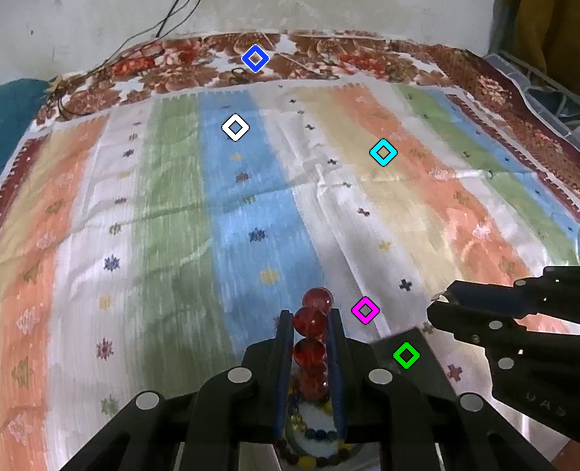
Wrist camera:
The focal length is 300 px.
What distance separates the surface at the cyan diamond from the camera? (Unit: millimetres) Roughly 492 millimeters from the viewpoint.
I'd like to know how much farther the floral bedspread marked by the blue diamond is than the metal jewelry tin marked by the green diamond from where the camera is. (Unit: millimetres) Depth difference is 536 millimeters.
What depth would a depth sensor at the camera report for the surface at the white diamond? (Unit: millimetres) The surface at the white diamond sits about 523 millimeters away.
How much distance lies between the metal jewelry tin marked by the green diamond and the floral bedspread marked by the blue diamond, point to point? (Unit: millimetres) Just about 827 millimeters.
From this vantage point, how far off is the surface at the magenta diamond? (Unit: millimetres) Around 300 millimeters.
